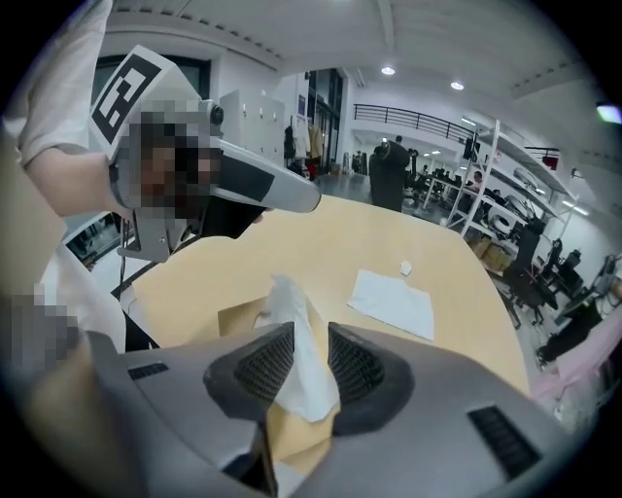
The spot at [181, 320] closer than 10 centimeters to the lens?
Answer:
No
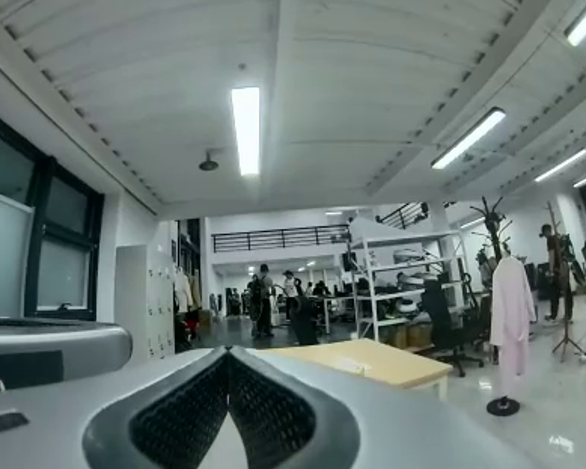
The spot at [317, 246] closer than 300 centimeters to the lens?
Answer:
No
